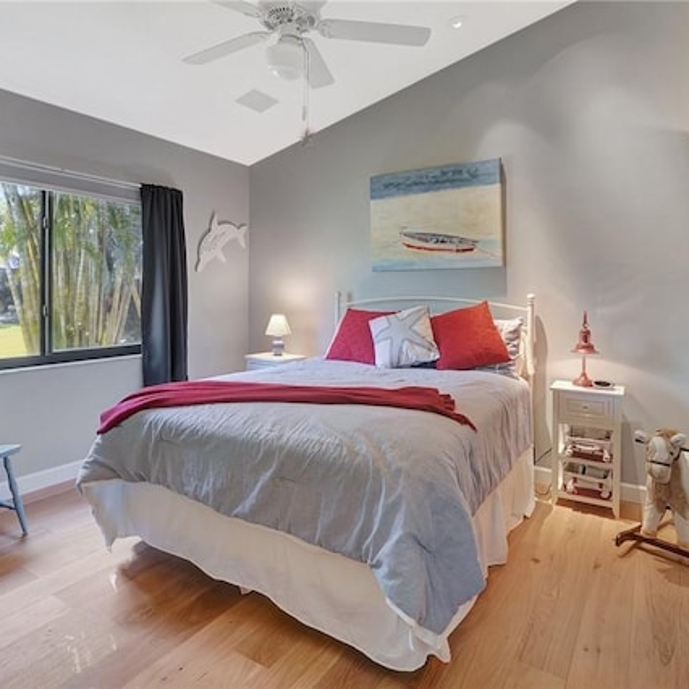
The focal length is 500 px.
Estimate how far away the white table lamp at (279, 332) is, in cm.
430.5
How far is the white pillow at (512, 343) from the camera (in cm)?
319.9
